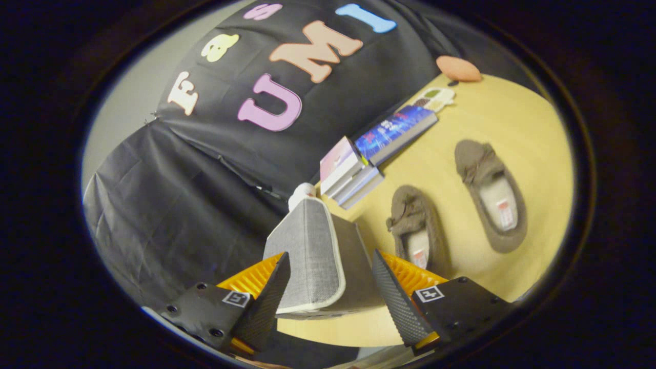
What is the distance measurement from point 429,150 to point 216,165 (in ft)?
3.424

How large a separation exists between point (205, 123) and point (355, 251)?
105.0 centimetres

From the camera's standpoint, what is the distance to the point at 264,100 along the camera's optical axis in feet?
2.171

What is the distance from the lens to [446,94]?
394mm

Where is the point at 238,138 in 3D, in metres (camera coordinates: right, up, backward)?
(-0.529, 0.340, -0.803)

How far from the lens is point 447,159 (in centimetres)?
31.3

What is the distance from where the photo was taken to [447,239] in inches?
8.91

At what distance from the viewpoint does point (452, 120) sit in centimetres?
34.3

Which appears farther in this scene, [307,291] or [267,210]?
[267,210]

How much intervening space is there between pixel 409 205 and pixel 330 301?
20.0cm

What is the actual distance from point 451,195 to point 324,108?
0.698 metres

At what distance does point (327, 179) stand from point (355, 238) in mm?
235

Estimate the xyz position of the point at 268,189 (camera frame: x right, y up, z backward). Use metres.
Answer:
(-0.415, 0.009, -1.047)

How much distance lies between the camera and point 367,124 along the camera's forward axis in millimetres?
781

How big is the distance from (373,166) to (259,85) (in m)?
0.694

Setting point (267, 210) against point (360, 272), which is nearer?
point (360, 272)

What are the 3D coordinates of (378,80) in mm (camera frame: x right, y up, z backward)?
(217, 584, -594)

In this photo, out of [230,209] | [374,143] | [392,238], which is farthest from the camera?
[230,209]

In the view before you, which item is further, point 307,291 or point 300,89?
point 300,89

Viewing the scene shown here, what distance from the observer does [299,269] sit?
0.680 feet

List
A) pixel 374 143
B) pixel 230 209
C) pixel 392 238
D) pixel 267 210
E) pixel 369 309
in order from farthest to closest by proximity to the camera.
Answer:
1. pixel 267 210
2. pixel 230 209
3. pixel 374 143
4. pixel 392 238
5. pixel 369 309

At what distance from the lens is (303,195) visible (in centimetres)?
66.0

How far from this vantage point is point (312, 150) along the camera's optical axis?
89.4 centimetres
